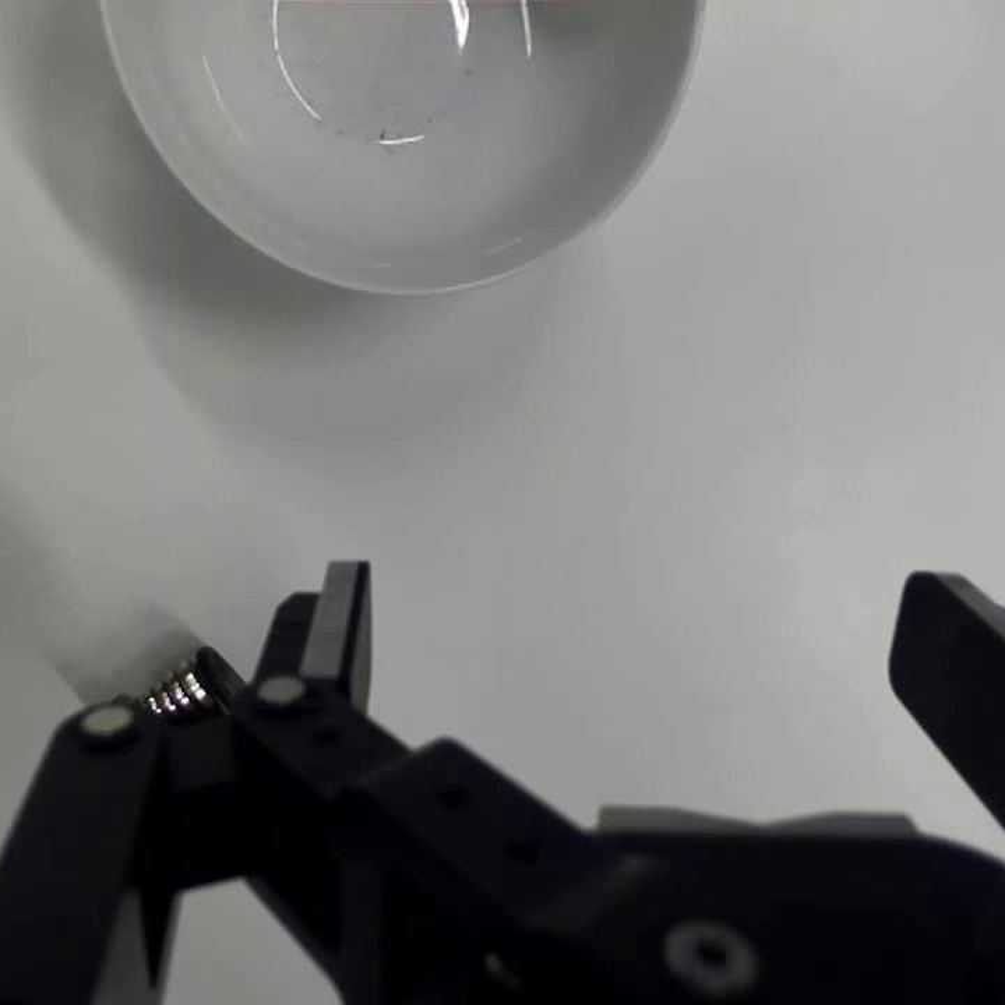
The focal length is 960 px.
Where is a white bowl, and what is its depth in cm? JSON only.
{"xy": [408, 152], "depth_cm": 31.4}
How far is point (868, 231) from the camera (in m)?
0.366
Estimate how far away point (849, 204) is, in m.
0.361
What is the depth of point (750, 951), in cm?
7.1
